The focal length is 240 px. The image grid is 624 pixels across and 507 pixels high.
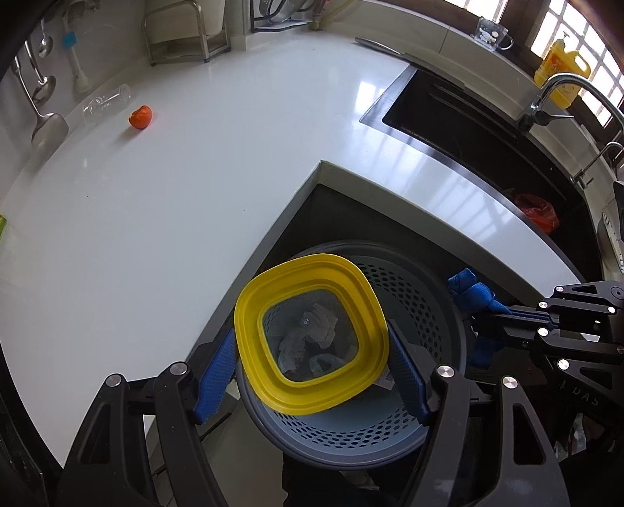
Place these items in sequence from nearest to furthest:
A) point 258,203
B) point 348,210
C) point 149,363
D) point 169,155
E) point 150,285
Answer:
point 149,363 < point 150,285 < point 258,203 < point 169,155 < point 348,210

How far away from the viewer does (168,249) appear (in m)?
0.182

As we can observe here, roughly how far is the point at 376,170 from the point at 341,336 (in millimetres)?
206

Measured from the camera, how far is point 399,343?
0.094 meters

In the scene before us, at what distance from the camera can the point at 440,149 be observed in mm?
567

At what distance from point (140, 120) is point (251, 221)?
0.819 ft

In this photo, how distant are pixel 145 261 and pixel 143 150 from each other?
16.5 cm

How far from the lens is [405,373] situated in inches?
3.18

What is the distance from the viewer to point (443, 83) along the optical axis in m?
0.416

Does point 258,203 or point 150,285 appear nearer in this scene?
point 150,285

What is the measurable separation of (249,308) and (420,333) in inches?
11.56

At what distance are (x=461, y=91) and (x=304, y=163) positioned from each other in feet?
1.693

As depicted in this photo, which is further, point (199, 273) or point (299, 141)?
point (299, 141)

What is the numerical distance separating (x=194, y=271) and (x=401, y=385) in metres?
0.166

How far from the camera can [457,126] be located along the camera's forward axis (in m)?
0.488

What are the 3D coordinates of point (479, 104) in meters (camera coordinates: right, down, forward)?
(0.414, -0.373, 0.402)

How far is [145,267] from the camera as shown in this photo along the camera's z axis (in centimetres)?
17.4

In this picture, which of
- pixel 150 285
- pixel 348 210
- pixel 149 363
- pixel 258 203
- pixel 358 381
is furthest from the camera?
pixel 348 210

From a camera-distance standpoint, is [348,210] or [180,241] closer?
[180,241]

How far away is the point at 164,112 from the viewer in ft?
0.883

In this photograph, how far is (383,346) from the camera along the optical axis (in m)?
0.107

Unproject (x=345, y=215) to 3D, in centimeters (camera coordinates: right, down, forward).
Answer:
(4.4, -4.9, 30.9)

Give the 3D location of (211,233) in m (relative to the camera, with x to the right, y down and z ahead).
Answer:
(-0.086, -0.017, 0.192)
